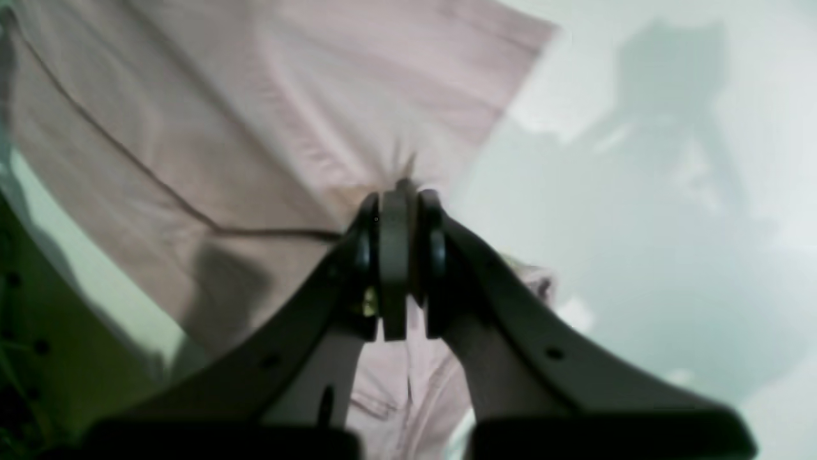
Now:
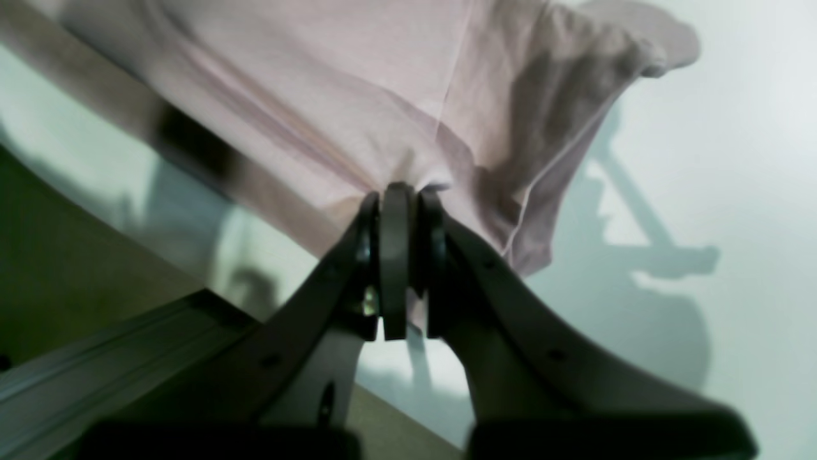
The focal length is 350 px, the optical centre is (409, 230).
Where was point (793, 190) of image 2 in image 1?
out of view
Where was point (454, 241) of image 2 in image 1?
on the gripper
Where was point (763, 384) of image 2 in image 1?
out of view
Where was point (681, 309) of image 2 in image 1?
out of view
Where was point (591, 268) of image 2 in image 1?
out of view
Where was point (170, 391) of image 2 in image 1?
on the gripper
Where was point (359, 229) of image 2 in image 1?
on the gripper
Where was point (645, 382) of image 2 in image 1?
on the gripper
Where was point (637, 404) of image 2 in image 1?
on the gripper
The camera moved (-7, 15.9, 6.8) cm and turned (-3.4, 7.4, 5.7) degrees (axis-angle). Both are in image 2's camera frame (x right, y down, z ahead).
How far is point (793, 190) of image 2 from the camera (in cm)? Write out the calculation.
Same point in image 1: out of view, so can't triangulate
Depth: about 16.3 cm
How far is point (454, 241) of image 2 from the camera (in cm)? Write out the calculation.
Same point in image 1: it moves with the camera, so can't triangulate
Depth: about 9.4 cm
